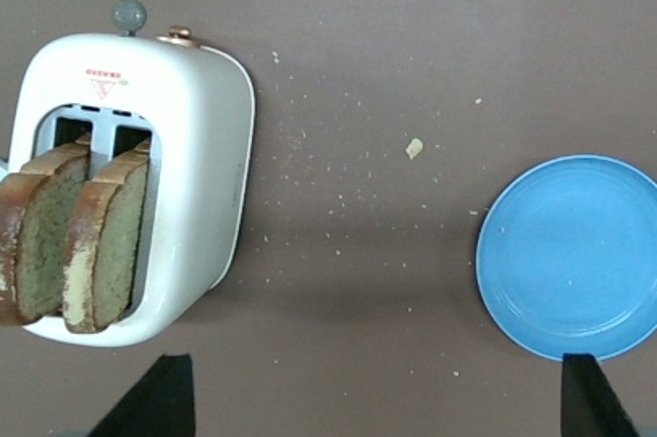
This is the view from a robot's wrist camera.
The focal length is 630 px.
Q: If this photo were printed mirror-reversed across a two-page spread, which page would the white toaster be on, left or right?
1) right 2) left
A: 1
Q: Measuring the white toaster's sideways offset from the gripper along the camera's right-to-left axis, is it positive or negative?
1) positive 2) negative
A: 1
